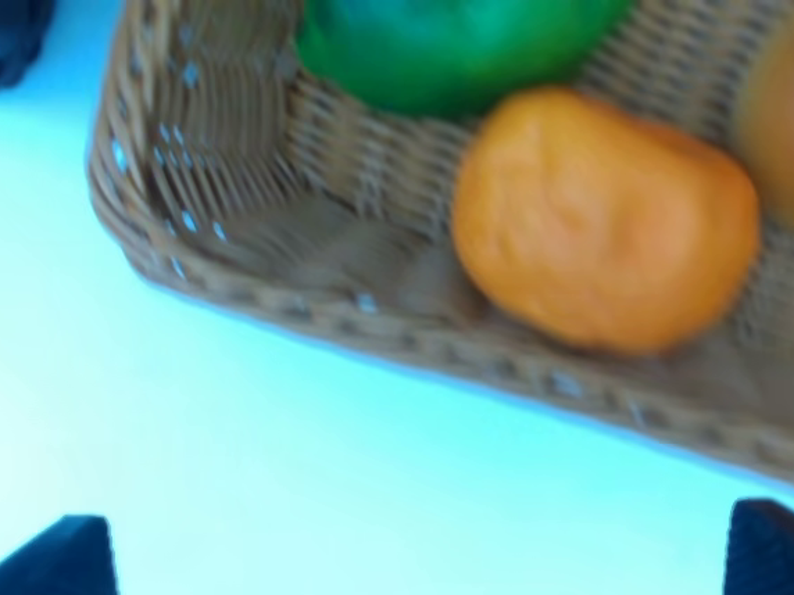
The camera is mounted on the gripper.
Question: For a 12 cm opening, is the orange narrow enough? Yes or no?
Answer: Yes.

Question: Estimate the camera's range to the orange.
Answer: Roughly 19.5 cm.

